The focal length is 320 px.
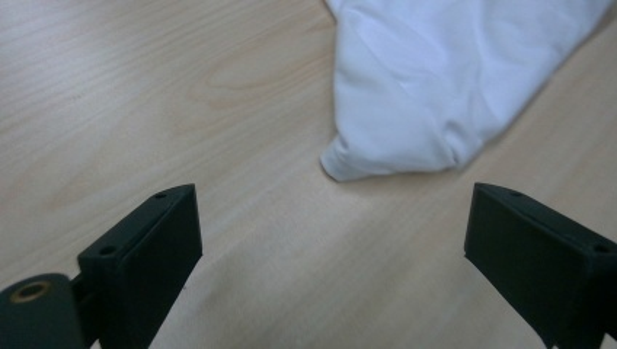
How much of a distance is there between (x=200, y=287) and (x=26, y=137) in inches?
4.43

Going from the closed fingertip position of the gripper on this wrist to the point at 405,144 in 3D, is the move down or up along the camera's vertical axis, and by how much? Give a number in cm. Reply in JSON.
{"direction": "up", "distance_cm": 2.1}

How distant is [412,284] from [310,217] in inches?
1.88

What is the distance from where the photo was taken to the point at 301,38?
189 mm

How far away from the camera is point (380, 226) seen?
0.435 ft

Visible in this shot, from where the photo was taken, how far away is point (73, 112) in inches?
6.09

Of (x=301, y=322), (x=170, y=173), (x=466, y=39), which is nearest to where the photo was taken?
(x=301, y=322)

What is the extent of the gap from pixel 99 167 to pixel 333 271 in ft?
0.37

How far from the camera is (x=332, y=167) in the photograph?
0.14 meters

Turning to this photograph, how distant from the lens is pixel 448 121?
156 millimetres

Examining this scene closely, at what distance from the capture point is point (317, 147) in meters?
0.15

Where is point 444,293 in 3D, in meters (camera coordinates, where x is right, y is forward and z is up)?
(0.052, 0.121, -0.045)

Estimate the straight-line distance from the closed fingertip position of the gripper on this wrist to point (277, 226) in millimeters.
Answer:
32

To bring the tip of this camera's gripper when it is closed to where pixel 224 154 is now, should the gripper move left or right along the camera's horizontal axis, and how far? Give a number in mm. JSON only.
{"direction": "left", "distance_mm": 49}

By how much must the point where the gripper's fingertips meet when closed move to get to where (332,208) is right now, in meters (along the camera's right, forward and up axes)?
(0.001, 0.022, -0.007)

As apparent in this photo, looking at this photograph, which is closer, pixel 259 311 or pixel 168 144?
pixel 259 311

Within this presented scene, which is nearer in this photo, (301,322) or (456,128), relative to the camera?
(301,322)

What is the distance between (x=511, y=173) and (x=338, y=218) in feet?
0.28

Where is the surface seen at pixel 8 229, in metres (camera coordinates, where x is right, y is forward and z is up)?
(-0.120, 0.125, -0.022)

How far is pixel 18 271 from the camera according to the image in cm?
11.8

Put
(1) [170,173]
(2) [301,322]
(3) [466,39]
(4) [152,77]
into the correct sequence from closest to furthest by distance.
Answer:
(2) [301,322]
(1) [170,173]
(4) [152,77]
(3) [466,39]

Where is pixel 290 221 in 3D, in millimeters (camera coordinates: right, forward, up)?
(-8, 132, -20)

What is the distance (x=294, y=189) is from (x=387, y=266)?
0.05 meters

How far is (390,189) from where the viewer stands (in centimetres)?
14.1

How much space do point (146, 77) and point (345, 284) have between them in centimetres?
14.6

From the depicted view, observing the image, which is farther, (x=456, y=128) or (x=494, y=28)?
(x=494, y=28)

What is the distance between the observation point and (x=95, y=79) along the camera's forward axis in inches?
6.54
